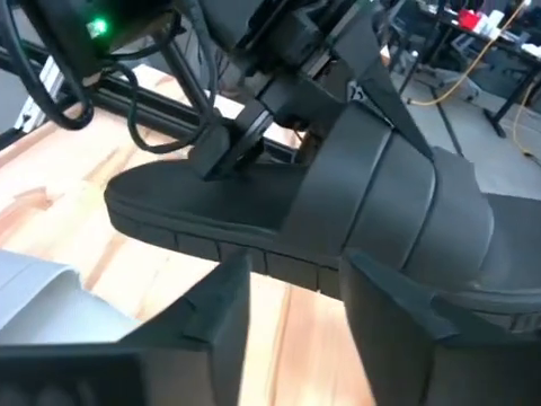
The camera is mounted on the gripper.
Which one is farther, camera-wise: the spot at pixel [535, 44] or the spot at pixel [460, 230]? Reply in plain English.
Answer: That would be the spot at pixel [535, 44].
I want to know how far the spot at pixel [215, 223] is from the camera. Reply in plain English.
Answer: 7.4 inches from the camera.
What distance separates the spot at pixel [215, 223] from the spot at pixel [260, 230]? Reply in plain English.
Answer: Straight line: 1.0 inches.
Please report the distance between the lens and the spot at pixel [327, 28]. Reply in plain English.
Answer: That's 7.1 inches.
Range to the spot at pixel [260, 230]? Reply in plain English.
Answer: About 7.0 inches.
